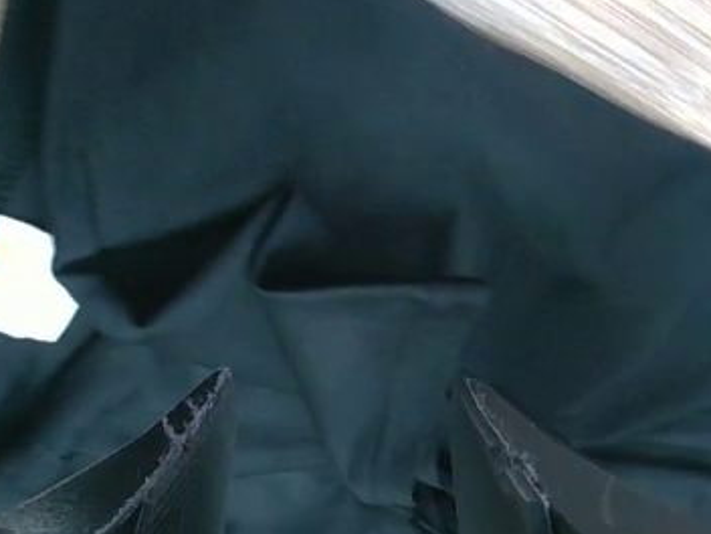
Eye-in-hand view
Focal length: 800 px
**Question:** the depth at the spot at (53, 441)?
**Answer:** 0.208 meters

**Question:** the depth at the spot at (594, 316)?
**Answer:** 0.251 meters

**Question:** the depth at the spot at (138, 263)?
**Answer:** 0.189 meters

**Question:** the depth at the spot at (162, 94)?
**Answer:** 0.174 meters

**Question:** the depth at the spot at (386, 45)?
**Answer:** 0.184 meters

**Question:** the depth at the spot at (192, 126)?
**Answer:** 0.181 meters

